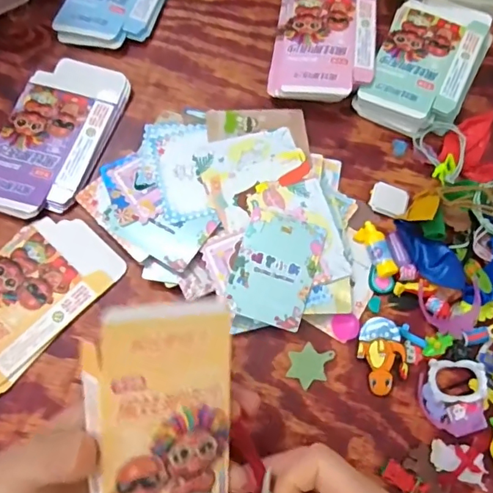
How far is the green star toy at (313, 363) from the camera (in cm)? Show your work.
Endpoints: (315, 349), (301, 387)
Physical span ≈ 3.1 cm
Span in pixels = √((315 − 301)² + (387 − 349)²) = 40 px
Focal length ≈ 490 px
Distance from the camera = focal length × physical span ÷ span in pixels = 490 × 3.1 ÷ 40 = 38.0 cm
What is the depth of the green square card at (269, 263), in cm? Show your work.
Endpoints: (290, 214), (255, 321)
Physical span ≈ 8.8 cm
Span in pixels = √((290 − 255)² + (321 − 214)²) = 113 px
Distance from the camera = focal length × physical span ÷ span in pixels = 490 × 8.8 ÷ 113 = 38.2 cm
